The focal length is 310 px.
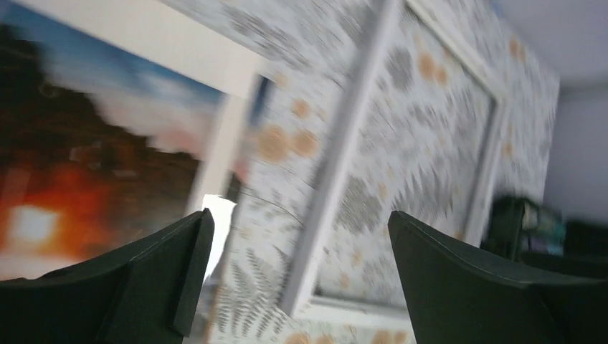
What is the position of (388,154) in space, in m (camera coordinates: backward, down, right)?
(-0.425, -0.029, 0.114)

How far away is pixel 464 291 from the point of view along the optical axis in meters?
0.08

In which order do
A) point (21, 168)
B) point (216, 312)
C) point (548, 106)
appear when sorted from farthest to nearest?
1. point (548, 106)
2. point (216, 312)
3. point (21, 168)

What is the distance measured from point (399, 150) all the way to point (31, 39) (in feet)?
1.31

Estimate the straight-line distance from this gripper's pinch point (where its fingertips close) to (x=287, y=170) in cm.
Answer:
19.1

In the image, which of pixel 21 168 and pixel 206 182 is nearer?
pixel 21 168

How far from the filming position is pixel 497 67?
1.896ft

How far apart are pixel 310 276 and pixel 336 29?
0.29 metres

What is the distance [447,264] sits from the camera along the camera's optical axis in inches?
3.52

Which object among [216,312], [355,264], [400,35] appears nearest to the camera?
[216,312]

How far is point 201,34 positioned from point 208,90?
1.97 inches

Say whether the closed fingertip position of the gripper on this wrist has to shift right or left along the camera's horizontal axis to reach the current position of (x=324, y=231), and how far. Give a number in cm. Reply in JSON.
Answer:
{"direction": "right", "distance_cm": 2.5}

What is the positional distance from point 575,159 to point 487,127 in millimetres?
361

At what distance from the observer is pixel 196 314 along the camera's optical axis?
28.8cm

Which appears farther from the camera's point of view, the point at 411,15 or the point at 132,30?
the point at 411,15

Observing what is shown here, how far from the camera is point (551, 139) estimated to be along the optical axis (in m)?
0.78

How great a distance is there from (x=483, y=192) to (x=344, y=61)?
373mm

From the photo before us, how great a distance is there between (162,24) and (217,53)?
0.05 metres

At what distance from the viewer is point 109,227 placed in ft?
0.81

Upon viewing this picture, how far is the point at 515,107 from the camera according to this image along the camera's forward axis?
627 mm

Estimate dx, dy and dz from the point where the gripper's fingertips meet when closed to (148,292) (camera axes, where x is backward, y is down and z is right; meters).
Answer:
(0.063, 0.015, -0.042)

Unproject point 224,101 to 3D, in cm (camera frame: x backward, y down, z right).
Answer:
(-29.2, -7.0, -7.7)

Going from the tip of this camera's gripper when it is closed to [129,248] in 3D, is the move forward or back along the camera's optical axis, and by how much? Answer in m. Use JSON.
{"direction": "back", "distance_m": 0.055}

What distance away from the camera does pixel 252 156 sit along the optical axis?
31.4cm

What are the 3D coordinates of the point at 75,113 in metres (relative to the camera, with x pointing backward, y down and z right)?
(-0.231, -0.047, -0.174)

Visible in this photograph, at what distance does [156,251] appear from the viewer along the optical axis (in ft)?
0.30

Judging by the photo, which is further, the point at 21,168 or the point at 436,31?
the point at 436,31
